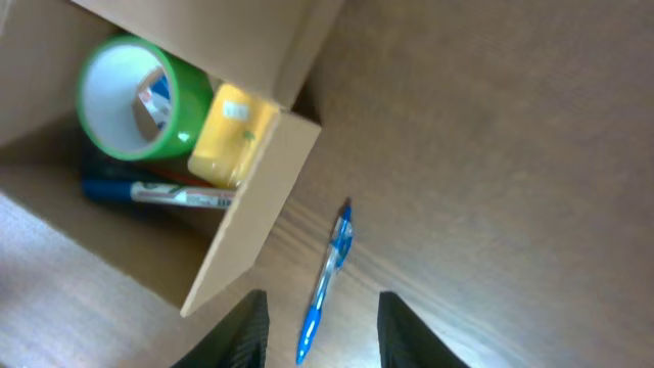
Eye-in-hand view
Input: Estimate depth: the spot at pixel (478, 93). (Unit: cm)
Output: It's 24.3 centimeters away.
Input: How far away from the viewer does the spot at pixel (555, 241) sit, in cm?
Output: Its depth is about 24.1 centimeters.
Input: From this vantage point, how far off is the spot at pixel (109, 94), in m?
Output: About 0.270 meters from the camera.
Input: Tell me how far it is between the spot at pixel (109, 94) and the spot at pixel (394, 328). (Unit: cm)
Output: They're about 29.5 centimeters apart.
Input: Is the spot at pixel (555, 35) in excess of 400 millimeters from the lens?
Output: nope
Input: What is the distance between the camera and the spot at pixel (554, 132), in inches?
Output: Roughly 9.3 inches from the viewpoint.
